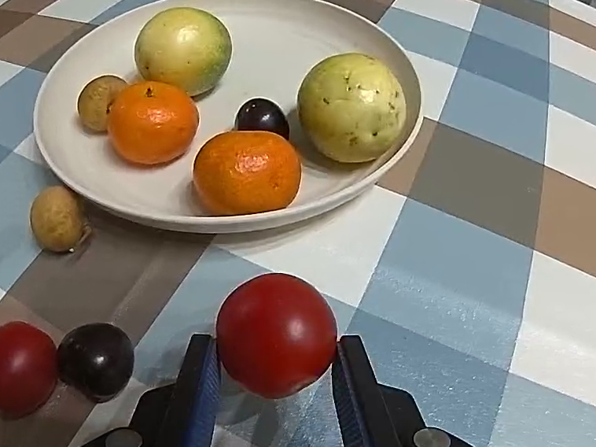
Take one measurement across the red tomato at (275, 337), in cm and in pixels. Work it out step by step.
True size ≈ 3.1 cm
Opposite edges: (243, 282), (304, 387)
Apparent size = √((304 − 243)² + (387 − 282)²) = 121 px
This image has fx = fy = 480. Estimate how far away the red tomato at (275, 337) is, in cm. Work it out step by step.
Distance from the camera = focal length × true size / apparent size = 480 × 3.1 / 121 = 12.3 cm
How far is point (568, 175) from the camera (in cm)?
23.3
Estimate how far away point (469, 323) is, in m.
0.178
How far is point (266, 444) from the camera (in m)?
0.150
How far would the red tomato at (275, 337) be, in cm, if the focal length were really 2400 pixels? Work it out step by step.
Distance from the camera = focal length × true size / apparent size = 2400 × 3.1 / 121 = 61.5 cm
